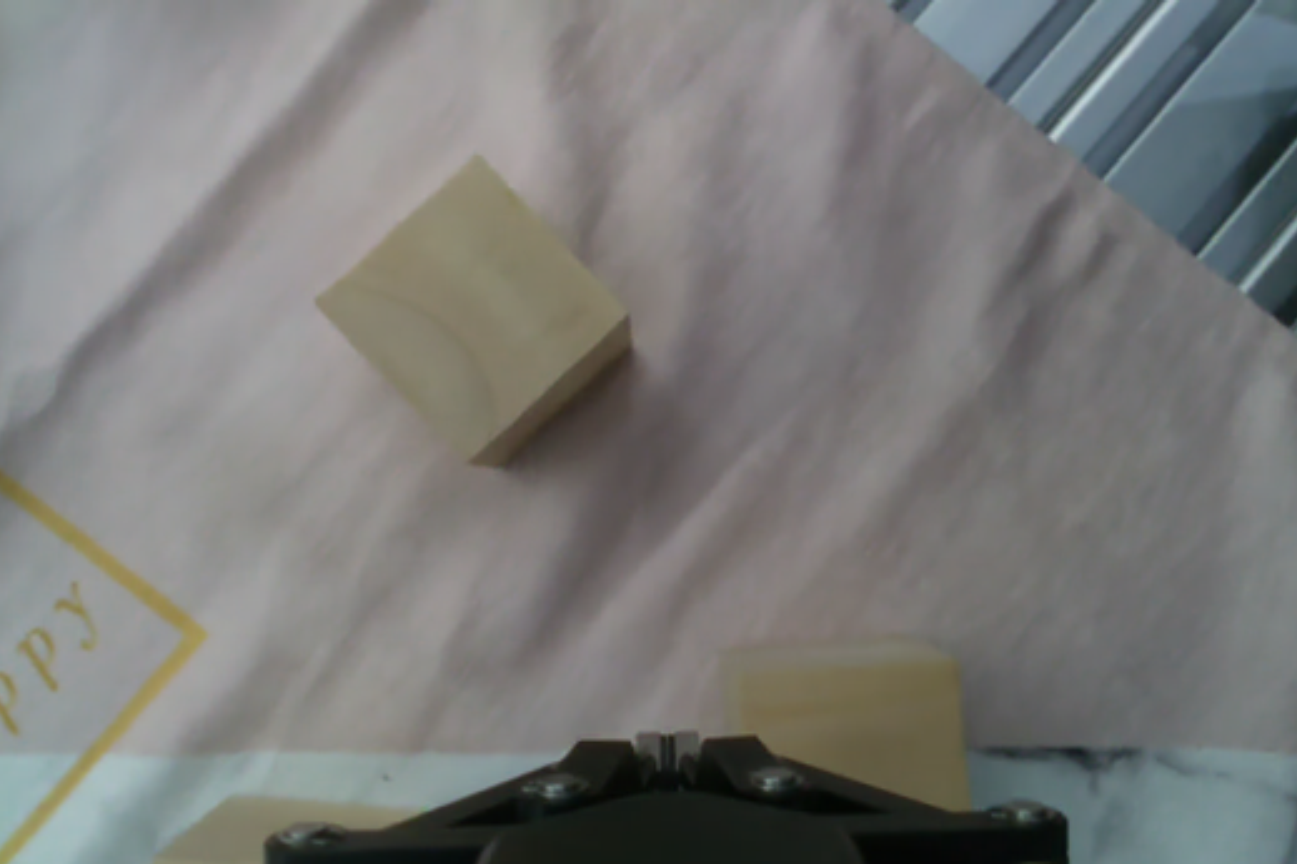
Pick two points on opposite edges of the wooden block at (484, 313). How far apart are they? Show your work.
Physical size ≈ 5.7 cm
Edges: (402, 389), (560, 243)
Size in pixels = √((560 − 402)² + (389 − 243)²) = 215 px
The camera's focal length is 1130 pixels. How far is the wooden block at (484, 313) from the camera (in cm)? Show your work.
Distance = focal length × physical size / size in pixels = 1130 × 5.7 / 215 = 30.0 cm
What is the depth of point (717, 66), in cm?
36.6
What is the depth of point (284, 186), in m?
0.358
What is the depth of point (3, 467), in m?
0.350
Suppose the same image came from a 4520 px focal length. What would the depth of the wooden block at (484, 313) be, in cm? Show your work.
Distance = focal length × physical size / size in pixels = 4520 × 5.7 / 215 = 119.8 cm
